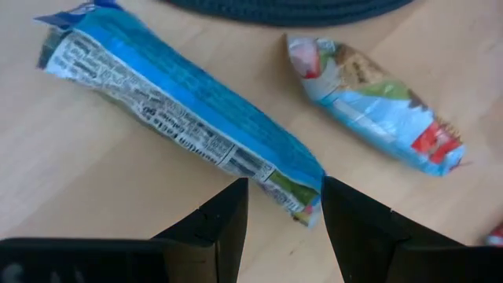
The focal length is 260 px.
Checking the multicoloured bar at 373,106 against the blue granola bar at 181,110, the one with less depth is the blue granola bar.
